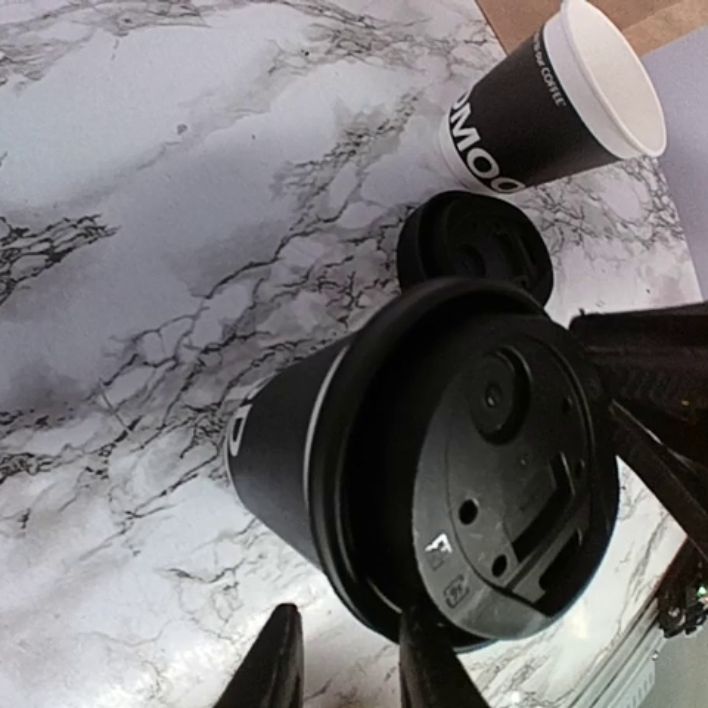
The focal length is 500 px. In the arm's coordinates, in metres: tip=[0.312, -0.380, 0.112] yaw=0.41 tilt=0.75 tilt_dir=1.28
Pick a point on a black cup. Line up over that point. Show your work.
Black cup: pixel (443, 428)
Spot straight below the gripper: (350, 622)
Gap right in the picture ~ 0.011 m
Gap up in the picture ~ 0.040 m
Picture right, in the arm's axes = (cos(yaw), sin(yaw)) = (cos(0.41), sin(0.41)) = (0.917, 0.399)
Picture up, in the arm's axes = (-sin(yaw), cos(yaw)) = (-0.399, 0.917)
Move = gap right * picture right + gap up * picture up = 0.011 * (0.917, 0.399) + 0.040 * (-0.399, 0.917) = (-0.006, 0.041) m
Target = tip + move = (0.312, -0.380) + (-0.006, 0.041) = (0.306, -0.339) m
Length of the move = sqrt((-0.006)**2 + 0.041**2) = 0.041 m
Lined up before the move (within 0.02 m)? 0.041 >= 0.02, so no
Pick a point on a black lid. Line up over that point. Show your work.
Black lid: pixel (469, 235)
Spot straight below the gripper: (350, 622)
Gap right in the picture ~ 0.118 m
Gap up in the picture ~ 0.131 m
Picture right, in the arm's axes = (cos(yaw), sin(yaw)) = (cos(0.41), sin(0.41)) = (0.917, 0.399)
Picture up, in the arm's axes = (-sin(yaw), cos(yaw)) = (-0.399, 0.917)
Move = gap right * picture right + gap up * picture up = 0.118 * (0.917, 0.399) + 0.131 * (-0.399, 0.917) = (0.056, 0.167) m
Target = tip + move = (0.312, -0.380) + (0.056, 0.167) = (0.368, -0.213) m
Length of the move = sqrt(0.056**2 + 0.167**2) = 0.176 m
Lined up before the move (within 0.02 m)? 0.176 >= 0.02, so no
